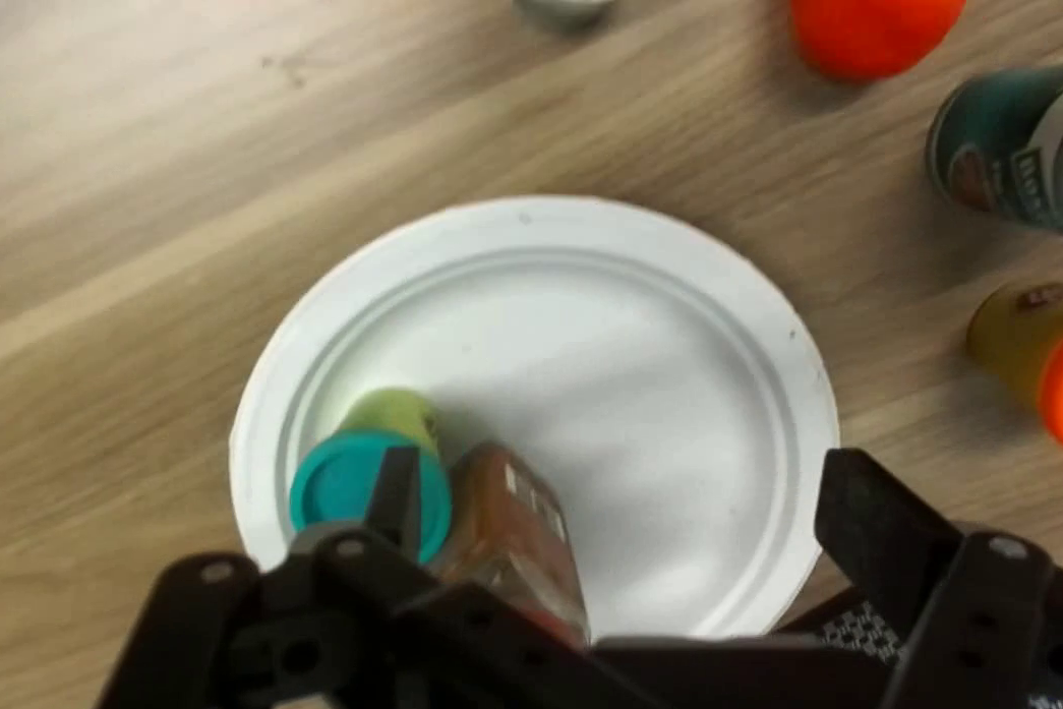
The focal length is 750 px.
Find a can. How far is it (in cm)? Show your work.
Location: (1027, 153)
Opposite edges: (1026, 68), (1026, 225)
Apparent span = 225 - 68 = 157 px
True span: about 4.5 cm
Depth = focal length * true span / apparent span = 750 * 4.5 / 157 = 21.5 cm
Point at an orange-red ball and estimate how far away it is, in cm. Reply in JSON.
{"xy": [875, 32], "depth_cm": 19.7}
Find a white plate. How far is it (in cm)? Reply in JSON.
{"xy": [661, 357], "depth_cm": 27.0}
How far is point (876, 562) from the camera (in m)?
0.137
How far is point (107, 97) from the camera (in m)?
0.244
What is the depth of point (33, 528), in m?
0.304
